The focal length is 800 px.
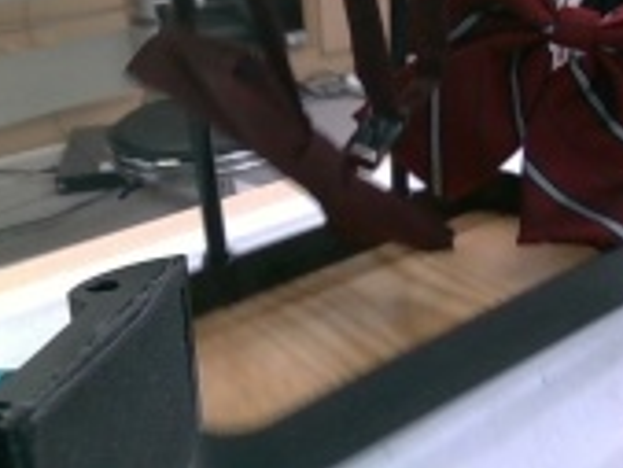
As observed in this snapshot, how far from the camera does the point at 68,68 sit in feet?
6.33

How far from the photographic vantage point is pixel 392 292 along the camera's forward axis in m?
0.33

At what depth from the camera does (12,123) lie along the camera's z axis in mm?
1890

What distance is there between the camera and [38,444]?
68 mm

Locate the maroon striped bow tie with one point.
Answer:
(606, 101)

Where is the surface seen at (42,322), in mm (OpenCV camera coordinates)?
(-110, 37, 350)

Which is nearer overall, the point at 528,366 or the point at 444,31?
the point at 528,366

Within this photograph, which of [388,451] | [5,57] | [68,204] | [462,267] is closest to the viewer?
[388,451]

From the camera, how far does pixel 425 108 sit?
1.083ft

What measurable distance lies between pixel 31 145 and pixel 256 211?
6.612ft

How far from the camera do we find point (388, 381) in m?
0.25

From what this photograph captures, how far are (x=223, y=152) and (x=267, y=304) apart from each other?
0.90 meters

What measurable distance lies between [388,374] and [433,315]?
6.6cm

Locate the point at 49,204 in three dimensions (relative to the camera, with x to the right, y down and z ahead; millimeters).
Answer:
(-673, -74, 2218)

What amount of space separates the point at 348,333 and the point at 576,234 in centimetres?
9.6

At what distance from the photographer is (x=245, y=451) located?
229 mm

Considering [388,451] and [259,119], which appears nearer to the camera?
[388,451]

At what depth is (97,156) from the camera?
7.275 feet
